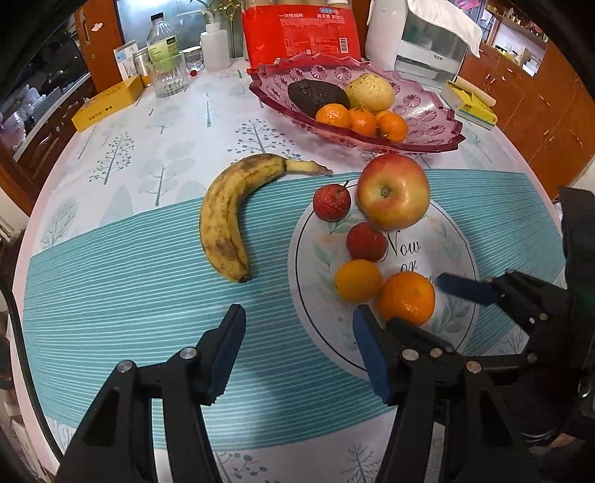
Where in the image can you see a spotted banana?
(227, 215)

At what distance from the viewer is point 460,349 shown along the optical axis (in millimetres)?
156

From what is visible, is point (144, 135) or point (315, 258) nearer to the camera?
point (315, 258)

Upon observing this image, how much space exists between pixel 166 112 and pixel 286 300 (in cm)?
36.8

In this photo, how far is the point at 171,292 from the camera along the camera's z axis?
16.9cm

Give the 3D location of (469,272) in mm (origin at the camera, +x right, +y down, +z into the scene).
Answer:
(183, 22, 191)

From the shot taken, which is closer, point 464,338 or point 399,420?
point 399,420

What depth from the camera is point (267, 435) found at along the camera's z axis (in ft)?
0.412

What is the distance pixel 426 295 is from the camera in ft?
0.468

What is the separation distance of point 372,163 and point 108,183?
320 millimetres

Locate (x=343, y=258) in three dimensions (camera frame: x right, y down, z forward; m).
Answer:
(0.039, 0.005, 0.190)

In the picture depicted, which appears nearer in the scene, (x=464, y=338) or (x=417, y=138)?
(x=464, y=338)

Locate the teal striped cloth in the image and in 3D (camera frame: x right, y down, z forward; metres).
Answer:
(119, 282), at (-0.168, 0.029, 0.168)

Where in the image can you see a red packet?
[299,31]

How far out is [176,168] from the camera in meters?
0.229

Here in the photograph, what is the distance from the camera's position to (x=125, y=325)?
0.151m

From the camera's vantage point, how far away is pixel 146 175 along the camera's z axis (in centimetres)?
22.5

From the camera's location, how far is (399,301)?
14.4 centimetres

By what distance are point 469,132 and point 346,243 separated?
42.6 centimetres

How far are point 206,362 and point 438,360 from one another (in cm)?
8.8
